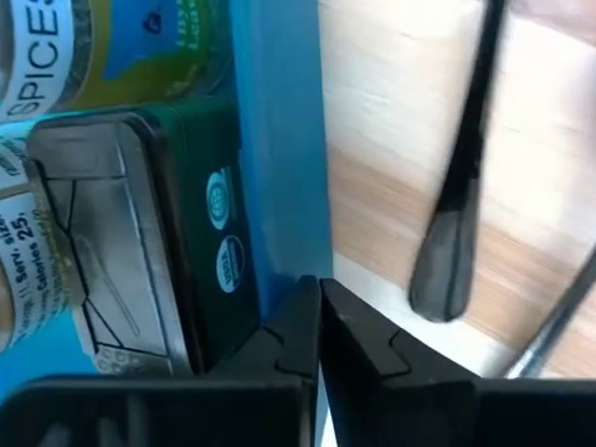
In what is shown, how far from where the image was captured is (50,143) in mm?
85

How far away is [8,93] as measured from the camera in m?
0.082

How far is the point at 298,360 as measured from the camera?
0.062 metres

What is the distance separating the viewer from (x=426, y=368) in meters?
0.061

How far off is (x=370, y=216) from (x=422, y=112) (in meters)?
0.039

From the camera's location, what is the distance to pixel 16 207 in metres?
0.091

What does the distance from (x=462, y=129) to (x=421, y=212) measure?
0.030m

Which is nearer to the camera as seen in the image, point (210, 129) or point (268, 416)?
point (268, 416)

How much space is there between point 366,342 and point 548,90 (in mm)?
92

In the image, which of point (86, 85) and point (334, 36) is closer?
point (86, 85)

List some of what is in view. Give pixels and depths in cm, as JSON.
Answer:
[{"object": "green tin", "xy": [176, 236], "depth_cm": 8.6}]

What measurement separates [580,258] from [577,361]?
0.038 m

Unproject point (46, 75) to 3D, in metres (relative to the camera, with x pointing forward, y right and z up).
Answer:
(0.086, -0.056, 0.033)

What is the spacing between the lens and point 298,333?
72 millimetres

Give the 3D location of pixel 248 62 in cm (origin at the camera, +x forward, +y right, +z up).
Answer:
(8.4, -1.0, 3.4)

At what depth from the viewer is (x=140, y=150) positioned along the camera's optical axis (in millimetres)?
80

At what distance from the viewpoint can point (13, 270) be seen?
0.088 metres

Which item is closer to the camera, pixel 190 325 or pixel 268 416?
pixel 268 416
